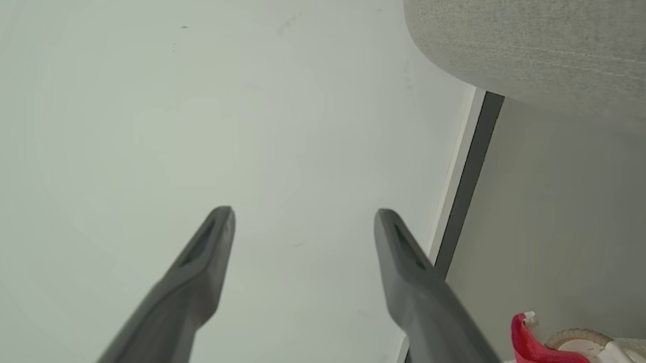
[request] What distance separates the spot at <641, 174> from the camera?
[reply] 0.462 m.
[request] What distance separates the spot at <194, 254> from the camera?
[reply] 0.087 m.
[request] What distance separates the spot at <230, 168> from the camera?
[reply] 0.683 m.
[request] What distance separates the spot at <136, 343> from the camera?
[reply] 0.062 m.
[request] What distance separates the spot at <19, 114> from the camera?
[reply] 0.575 m.
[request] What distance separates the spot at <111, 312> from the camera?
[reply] 0.765 m.
